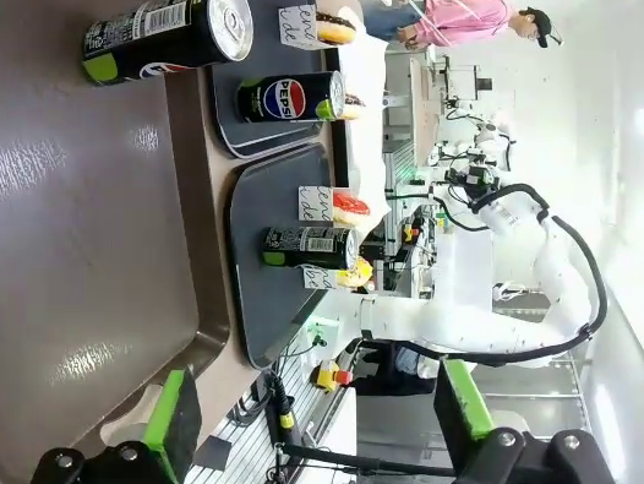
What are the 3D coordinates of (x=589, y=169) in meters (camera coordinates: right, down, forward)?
(2.864, -0.751, 4.112)

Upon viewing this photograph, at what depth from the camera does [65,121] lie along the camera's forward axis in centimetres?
25.8

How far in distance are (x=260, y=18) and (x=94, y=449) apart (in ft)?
1.686

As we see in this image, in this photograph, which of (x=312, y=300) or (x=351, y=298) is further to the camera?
(x=351, y=298)

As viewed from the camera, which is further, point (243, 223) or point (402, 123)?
point (402, 123)

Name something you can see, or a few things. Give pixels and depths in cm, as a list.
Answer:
- brown tray [32, 215]: 24.0 cm

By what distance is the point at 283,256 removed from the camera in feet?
1.782

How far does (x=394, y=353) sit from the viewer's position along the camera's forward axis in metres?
3.531

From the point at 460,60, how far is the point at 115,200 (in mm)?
4887

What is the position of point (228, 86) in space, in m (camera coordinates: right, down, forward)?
(-0.102, -0.171, 0.461)

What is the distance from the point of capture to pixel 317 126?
717 mm

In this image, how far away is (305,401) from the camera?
118.2 cm

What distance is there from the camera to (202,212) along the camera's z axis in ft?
1.322

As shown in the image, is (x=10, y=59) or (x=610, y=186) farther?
(x=610, y=186)

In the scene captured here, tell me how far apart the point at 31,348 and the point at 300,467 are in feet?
3.193

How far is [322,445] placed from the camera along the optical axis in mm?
1189

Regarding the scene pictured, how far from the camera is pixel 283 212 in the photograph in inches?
24.33

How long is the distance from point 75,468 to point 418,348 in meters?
1.066
